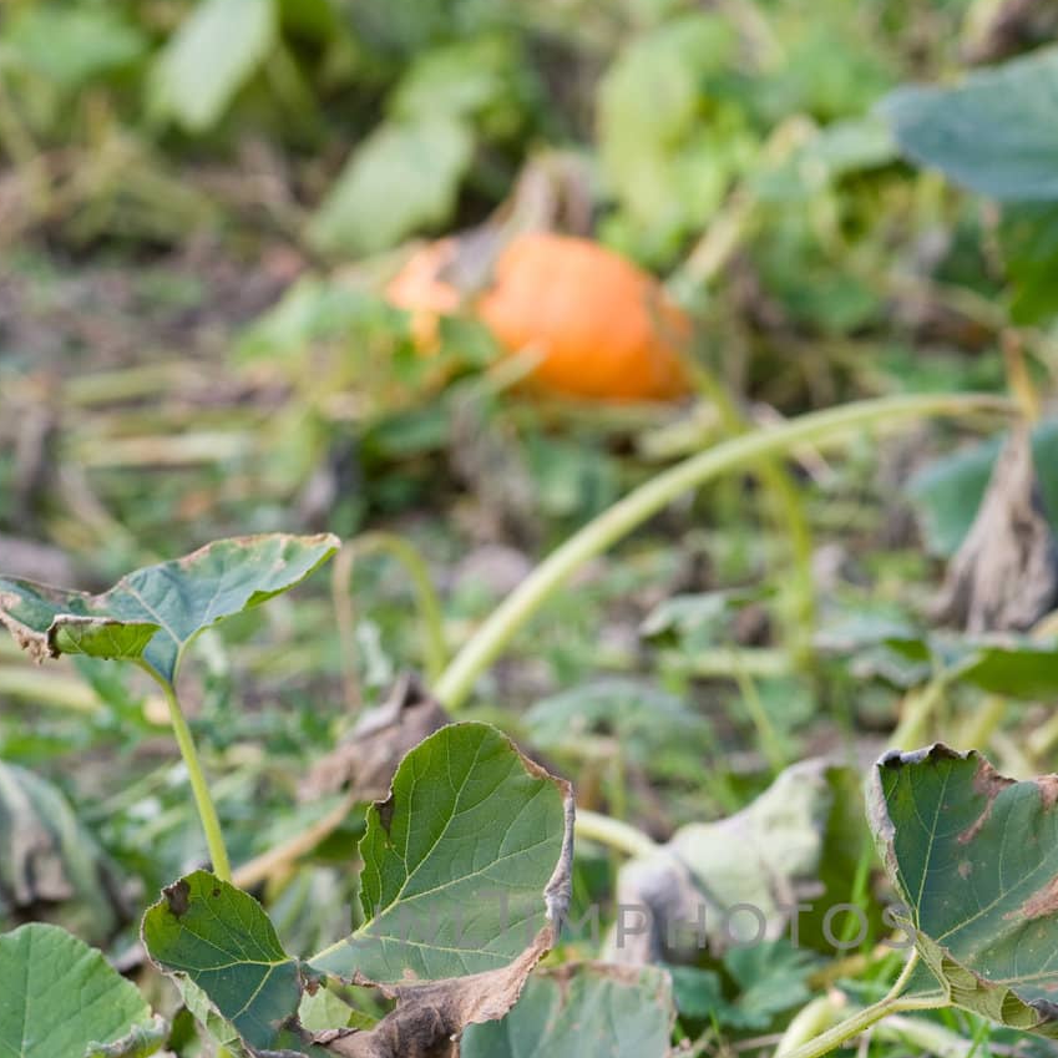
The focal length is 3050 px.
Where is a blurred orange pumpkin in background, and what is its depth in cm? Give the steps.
Location: (553, 312)
Edge pixels: (406, 264), (686, 360)
Apparent size = √((686 − 406)² + (360 − 264)²) = 296 px
Physical size ≈ 26.6 cm
Depth = focal length × physical size / apparent size = 3050 × 26.6 / 296 = 274.1 cm
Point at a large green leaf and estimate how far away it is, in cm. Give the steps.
Location: (410, 929)
Edge pixels: (227, 1019), (570, 813)
Apparent size = √((570 − 227)² + (1019 − 813)²) = 400 px
Physical size ≈ 15.0 cm
Depth = focal length × physical size / apparent size = 3050 × 15.0 / 400 = 114.4 cm
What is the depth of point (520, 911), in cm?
113.9
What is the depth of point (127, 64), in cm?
370.7
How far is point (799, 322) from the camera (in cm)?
290.4
